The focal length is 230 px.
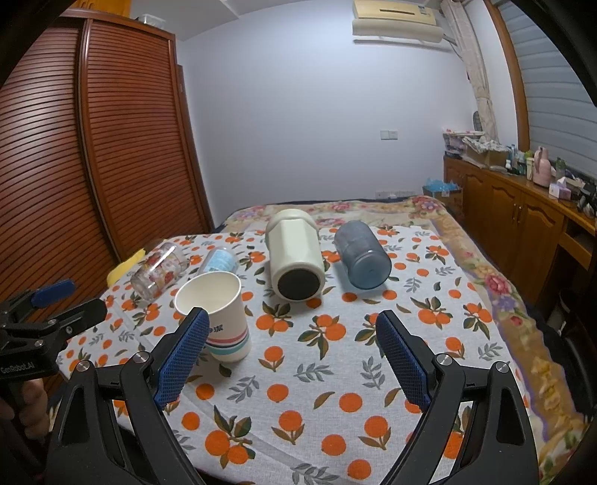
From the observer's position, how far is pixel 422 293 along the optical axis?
27.6cm

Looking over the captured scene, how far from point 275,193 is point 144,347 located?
7.178 ft

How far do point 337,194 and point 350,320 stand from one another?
82.26 inches

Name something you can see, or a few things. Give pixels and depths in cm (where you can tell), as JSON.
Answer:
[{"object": "floral blanket", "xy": [440, 213], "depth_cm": 107.0}, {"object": "blue tumbler", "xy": [362, 257], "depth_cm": 28.4}, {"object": "cream mug", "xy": [295, 257], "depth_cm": 27.8}, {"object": "clear plastic cup", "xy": [220, 261]}]

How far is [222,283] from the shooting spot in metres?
0.232

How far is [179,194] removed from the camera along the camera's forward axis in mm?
1182

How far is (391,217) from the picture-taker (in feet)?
3.843

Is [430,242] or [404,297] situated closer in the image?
[404,297]

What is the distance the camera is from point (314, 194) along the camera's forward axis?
226.6 centimetres

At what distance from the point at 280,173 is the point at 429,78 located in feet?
6.064

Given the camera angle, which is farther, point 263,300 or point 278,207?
point 278,207

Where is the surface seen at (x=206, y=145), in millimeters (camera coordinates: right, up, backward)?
(-920, 1085, -2156)

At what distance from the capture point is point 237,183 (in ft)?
7.627

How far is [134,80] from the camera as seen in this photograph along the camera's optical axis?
2.328 ft

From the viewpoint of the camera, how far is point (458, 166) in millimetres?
1556

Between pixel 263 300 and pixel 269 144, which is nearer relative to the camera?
pixel 263 300

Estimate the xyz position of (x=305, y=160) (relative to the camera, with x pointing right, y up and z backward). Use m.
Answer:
(0.128, 0.835, -2.107)

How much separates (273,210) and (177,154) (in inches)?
28.04
